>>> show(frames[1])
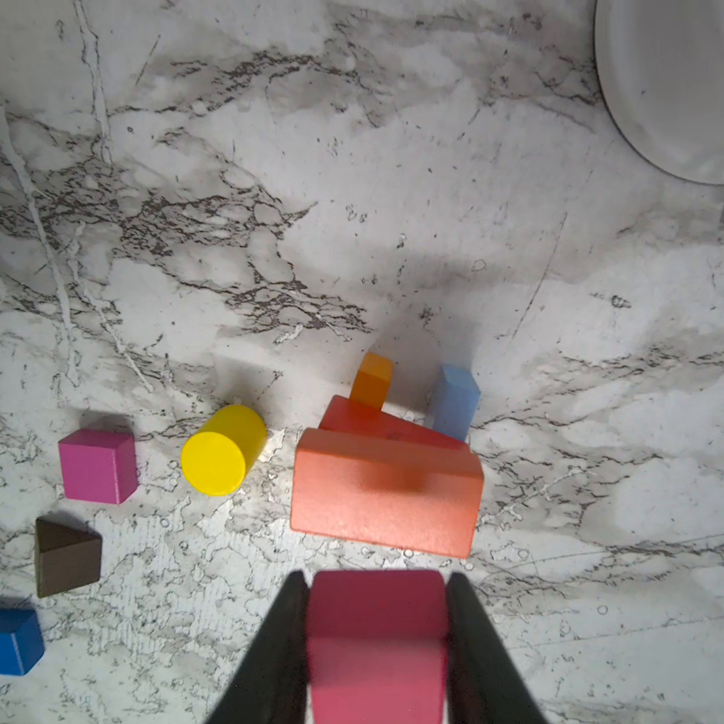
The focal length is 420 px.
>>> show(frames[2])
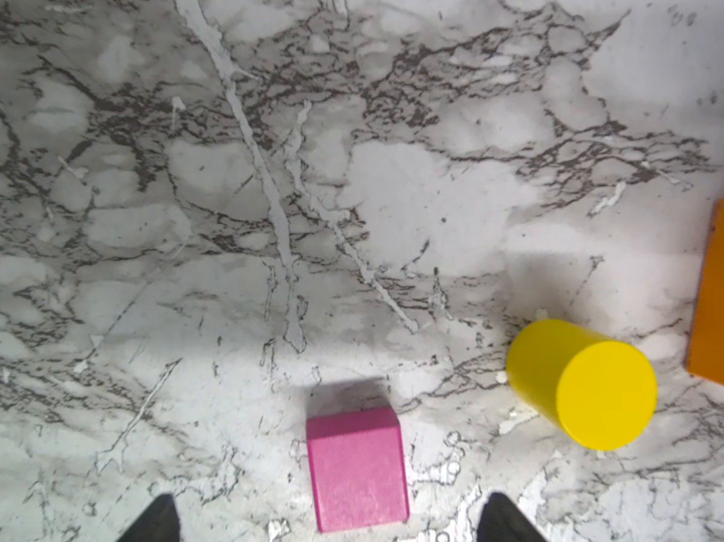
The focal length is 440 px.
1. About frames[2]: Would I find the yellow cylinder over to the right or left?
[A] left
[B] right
B
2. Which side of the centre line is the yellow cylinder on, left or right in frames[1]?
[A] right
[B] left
B
